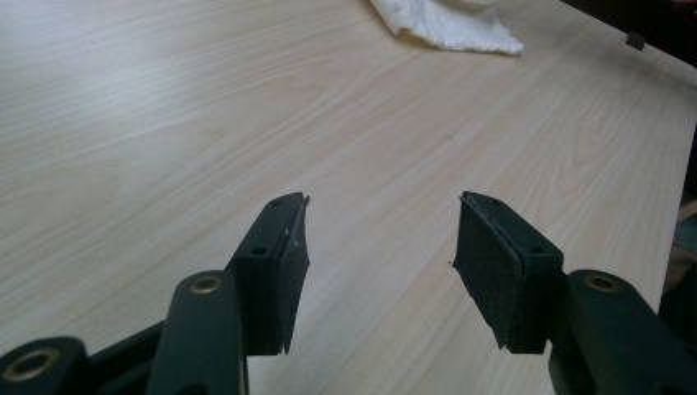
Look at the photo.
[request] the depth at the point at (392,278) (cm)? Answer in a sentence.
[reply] The estimated depth of the point at (392,278) from the camera is 17.2 centimeters.
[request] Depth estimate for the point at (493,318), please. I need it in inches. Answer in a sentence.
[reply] The estimated depth of the point at (493,318) from the camera is 3.3 inches.
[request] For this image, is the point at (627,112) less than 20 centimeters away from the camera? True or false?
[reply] false
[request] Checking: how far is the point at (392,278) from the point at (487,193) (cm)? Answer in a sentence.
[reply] As the crow flies, the point at (392,278) to the point at (487,193) is 9.2 centimeters.
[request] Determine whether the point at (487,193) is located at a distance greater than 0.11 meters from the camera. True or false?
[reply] true
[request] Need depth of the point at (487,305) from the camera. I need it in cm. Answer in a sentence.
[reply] The point at (487,305) has a depth from the camera of 8.7 centimeters.
